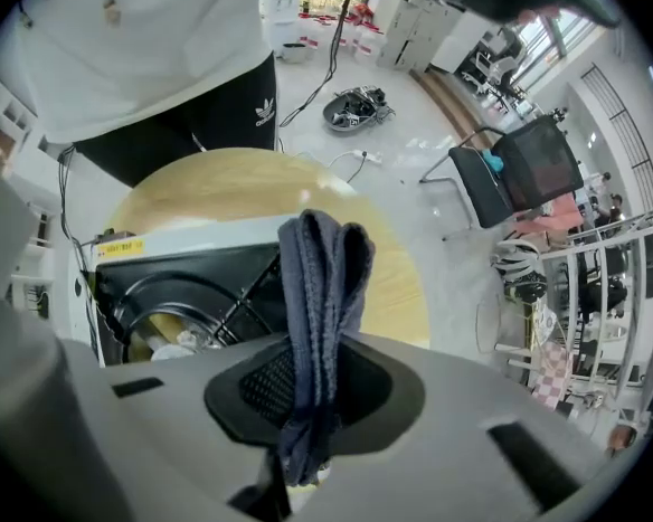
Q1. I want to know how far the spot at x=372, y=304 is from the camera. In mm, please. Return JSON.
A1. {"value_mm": 220}

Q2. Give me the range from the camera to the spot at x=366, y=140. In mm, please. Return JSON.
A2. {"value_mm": 1092}

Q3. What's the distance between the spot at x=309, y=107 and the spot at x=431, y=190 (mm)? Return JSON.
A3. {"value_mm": 1195}

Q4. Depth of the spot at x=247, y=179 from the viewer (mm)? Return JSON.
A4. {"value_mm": 202}

